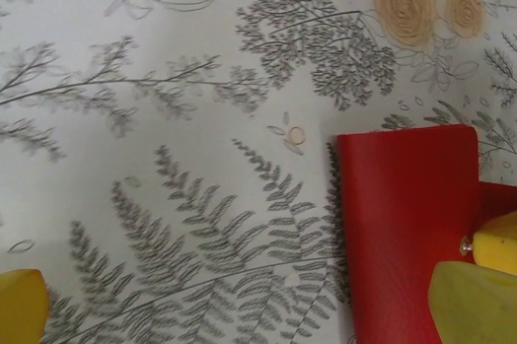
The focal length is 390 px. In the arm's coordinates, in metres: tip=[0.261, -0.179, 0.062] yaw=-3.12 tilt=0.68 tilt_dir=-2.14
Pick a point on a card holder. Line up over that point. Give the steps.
Card holder: at (408, 243)
Where the gripper would land: (182, 254)
Error right in the picture ≈ 0.092 m
Error up in the picture ≈ -0.001 m
Picture right, in the arm's axes = (cos(yaw), sin(yaw)) = (cos(-3.12), sin(-3.12)) = (-1.000, -0.022)
Picture up, in the arm's axes = (-sin(yaw), cos(yaw)) = (0.022, -1.000)
Move = error right * picture right + error up * picture up = 0.092 * (-1.000, -0.022) + (-0.001) * (0.022, -1.000) = (-0.092, -0.001) m
New position = tip + move = (0.261, -0.179) + (-0.092, -0.001) = (0.169, -0.180) m
Length of the move = sqrt((-0.092)^2 + (-0.001)^2) = 0.092 m
Lined up to begin with (within 0.02 m)? 0.092 >= 0.02, so no
